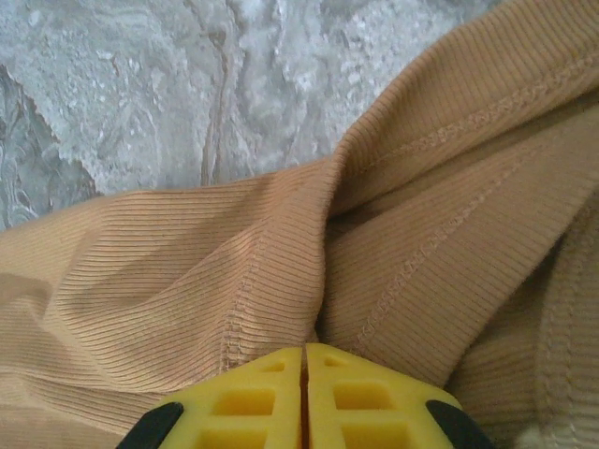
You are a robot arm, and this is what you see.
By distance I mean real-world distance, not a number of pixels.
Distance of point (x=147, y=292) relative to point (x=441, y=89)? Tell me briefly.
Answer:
Looks like 10.5 centimeters.
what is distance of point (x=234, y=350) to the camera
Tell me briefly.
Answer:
Looks like 9.4 centimeters.
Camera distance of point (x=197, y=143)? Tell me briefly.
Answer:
14.2 centimeters.
